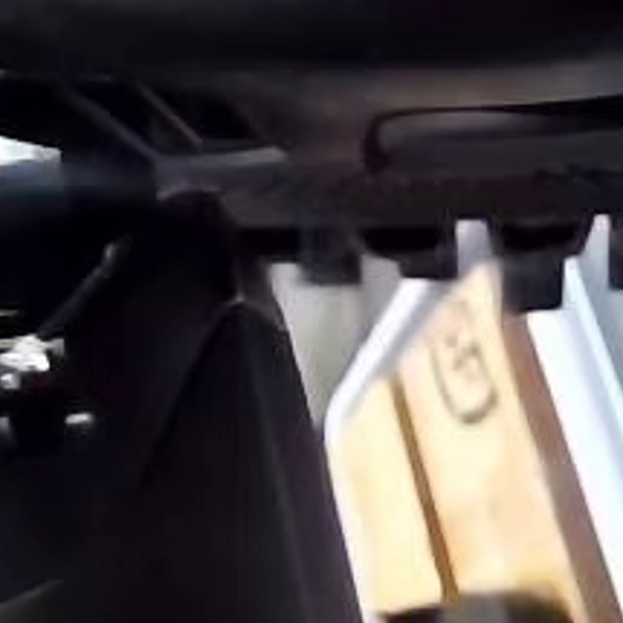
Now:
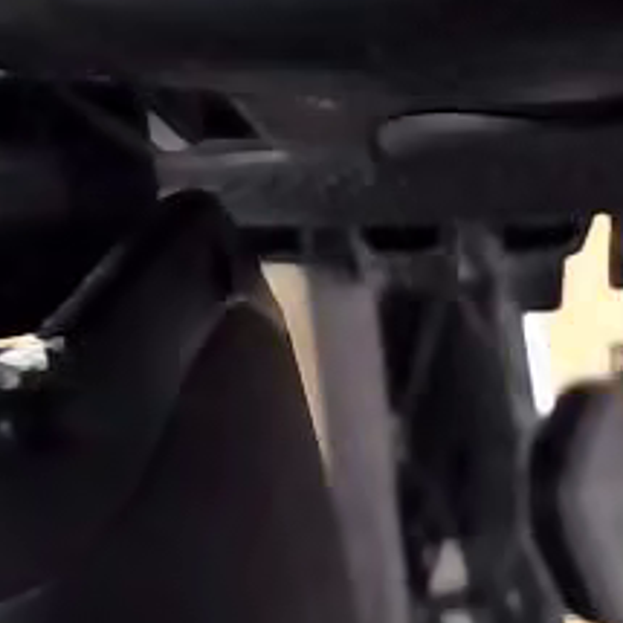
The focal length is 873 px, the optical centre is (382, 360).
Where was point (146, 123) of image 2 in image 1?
on the gripper
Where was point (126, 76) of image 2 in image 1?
on the gripper
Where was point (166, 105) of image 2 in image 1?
on the gripper
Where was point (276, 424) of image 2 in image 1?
on the gripper
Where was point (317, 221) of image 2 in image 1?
on the gripper
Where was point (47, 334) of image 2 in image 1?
on the gripper
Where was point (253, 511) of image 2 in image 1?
on the gripper
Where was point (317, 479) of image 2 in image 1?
on the gripper
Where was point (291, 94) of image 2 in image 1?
on the gripper
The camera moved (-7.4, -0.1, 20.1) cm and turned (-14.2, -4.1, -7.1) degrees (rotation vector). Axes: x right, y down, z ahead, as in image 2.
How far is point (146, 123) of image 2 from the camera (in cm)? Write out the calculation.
In image 1: it moves with the camera, so can't triangulate
Estimated depth ≈ 6.8 cm
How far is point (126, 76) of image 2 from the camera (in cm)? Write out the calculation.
In image 1: it moves with the camera, so can't triangulate
Estimated depth ≈ 6.0 cm
